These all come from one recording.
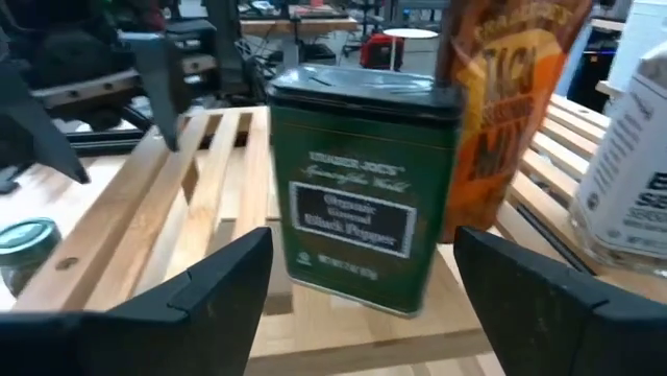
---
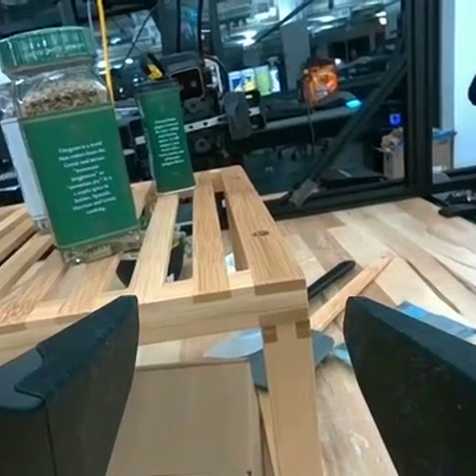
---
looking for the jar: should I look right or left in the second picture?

Left.

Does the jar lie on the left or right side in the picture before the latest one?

Left.

